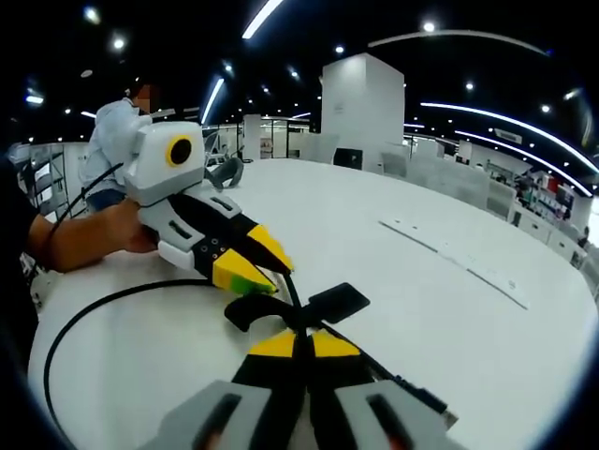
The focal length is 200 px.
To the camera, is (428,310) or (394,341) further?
(428,310)

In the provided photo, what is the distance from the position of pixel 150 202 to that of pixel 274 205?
29.4cm

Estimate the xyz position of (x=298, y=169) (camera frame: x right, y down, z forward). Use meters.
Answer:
(-0.018, -0.379, 1.014)

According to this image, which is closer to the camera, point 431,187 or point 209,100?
point 431,187

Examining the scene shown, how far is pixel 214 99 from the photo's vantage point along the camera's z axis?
4.163 metres

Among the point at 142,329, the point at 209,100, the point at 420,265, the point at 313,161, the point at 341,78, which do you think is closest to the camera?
the point at 142,329

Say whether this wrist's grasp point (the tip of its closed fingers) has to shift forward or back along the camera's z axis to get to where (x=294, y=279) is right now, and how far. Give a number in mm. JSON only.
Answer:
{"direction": "forward", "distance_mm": 65}

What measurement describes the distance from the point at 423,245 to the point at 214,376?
1.026ft

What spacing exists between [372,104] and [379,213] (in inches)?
112.89

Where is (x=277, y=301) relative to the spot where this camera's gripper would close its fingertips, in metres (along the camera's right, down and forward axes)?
(-0.029, -0.009, 0.015)

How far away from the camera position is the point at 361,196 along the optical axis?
0.518m

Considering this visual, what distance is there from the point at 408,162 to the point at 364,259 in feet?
7.805

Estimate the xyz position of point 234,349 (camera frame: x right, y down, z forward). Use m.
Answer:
(-0.047, 0.077, 0.117)

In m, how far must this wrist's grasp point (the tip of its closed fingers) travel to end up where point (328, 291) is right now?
0.050

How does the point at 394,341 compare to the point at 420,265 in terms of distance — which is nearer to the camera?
the point at 394,341

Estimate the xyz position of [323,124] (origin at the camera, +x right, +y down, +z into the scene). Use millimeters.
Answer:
(391, -2057, 3072)

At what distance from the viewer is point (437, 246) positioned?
0.260 meters

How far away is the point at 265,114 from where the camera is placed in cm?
597.2

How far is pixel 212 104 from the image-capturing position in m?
4.447

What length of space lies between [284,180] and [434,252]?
560mm

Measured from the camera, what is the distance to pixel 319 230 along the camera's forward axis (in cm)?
30.2

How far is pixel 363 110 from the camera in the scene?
231.2 centimetres

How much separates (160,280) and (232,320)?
115 mm

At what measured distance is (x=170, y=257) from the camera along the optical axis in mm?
129

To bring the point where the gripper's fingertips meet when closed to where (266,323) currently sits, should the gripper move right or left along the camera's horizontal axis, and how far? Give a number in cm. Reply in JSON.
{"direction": "left", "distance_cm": 3.8}

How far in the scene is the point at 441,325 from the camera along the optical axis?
0.424 feet

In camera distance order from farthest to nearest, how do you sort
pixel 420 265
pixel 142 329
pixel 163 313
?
pixel 420 265, pixel 163 313, pixel 142 329
